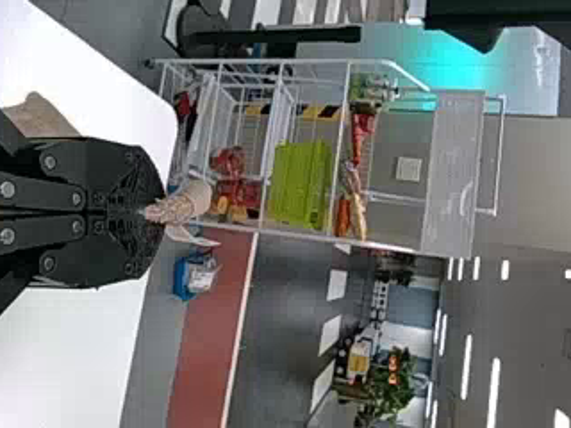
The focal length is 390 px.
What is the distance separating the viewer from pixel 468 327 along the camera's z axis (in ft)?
26.314

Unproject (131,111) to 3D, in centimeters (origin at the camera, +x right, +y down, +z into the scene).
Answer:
(-22.7, -15.1, 57.3)

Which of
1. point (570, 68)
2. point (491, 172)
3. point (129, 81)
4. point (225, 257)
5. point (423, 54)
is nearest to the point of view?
point (129, 81)

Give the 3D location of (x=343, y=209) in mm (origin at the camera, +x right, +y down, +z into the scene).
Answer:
(218, -17, 1441)

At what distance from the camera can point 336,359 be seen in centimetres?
854.7

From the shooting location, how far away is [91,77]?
1.640ft

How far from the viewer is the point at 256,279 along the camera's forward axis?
3.402m

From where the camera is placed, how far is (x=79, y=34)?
4.605ft

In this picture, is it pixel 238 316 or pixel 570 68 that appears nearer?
pixel 238 316

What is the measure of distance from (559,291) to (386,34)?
3107mm

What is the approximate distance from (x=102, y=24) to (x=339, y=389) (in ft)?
27.203

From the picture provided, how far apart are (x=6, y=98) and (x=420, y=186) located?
1907 millimetres

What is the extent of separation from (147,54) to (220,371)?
2249mm

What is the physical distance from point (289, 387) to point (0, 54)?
5262mm

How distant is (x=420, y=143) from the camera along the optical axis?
2072 mm

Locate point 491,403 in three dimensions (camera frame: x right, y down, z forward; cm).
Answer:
(297.4, 274.4, 545.1)

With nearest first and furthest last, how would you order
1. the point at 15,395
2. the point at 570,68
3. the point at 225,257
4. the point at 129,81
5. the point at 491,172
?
the point at 15,395, the point at 129,81, the point at 491,172, the point at 225,257, the point at 570,68

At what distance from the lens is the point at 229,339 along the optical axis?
9.874 feet

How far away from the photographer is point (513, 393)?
15.453 feet

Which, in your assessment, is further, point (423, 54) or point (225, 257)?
point (225, 257)

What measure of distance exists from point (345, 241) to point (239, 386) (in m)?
2.476

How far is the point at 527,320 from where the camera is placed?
14.766 feet

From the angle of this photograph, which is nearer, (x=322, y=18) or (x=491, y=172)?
(x=491, y=172)
